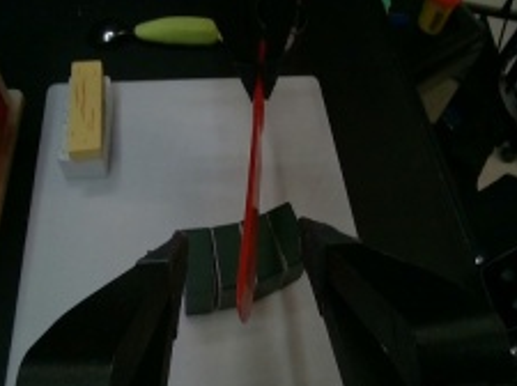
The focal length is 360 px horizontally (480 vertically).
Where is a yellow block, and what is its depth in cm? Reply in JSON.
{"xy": [86, 88], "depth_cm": 33.2}
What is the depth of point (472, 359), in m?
0.07
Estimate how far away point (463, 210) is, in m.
0.34
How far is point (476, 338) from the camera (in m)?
0.07
